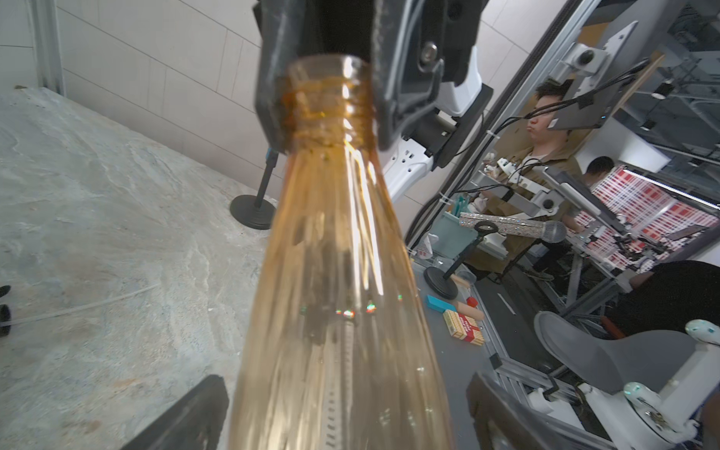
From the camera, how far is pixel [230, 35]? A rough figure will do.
0.57 metres.

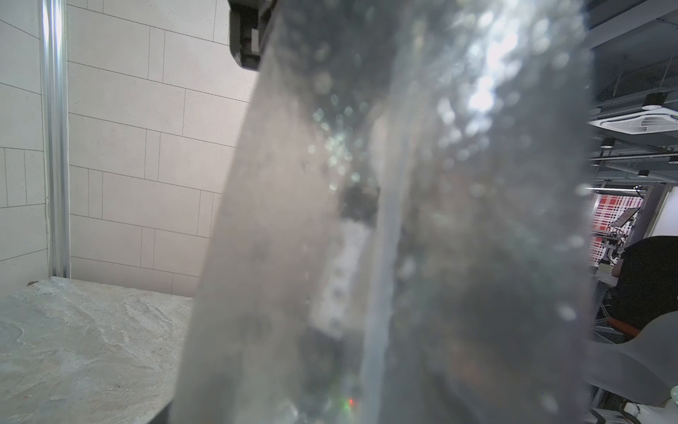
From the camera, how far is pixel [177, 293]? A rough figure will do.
0.71 metres.

